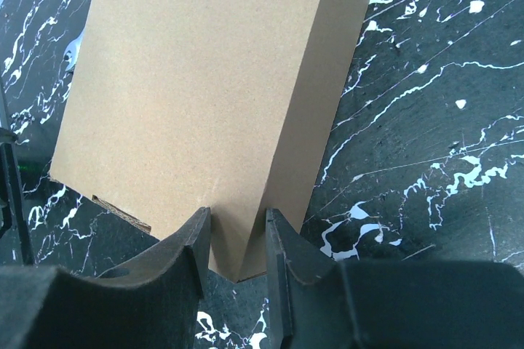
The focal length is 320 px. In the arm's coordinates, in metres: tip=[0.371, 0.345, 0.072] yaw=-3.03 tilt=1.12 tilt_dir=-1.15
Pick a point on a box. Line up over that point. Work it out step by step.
Box: pixel (208, 83)
Where the gripper would land: (238, 215)
Gap right in the image ≈ -0.012 m
Gap up in the image ≈ 0.066 m
Image right, in the arm's axes = (cos(yaw), sin(yaw)) = (cos(-3.03), sin(-3.03)) = (-0.994, -0.111)
Image up, in the arm's axes = (-sin(yaw), cos(yaw)) = (0.111, -0.994)
Move = gap right × image right + gap up × image up = -0.012 × (-0.994, -0.111) + 0.066 × (0.111, -0.994) = (0.019, -0.064) m
New position = tip + move = (0.371, 0.345) + (0.019, -0.064) = (0.390, 0.281) m
Length of the move = √(0.019² + (-0.064)²) = 0.067 m
Lined up before the move (within 0.02 m)? 0.067 ≥ 0.02, so no
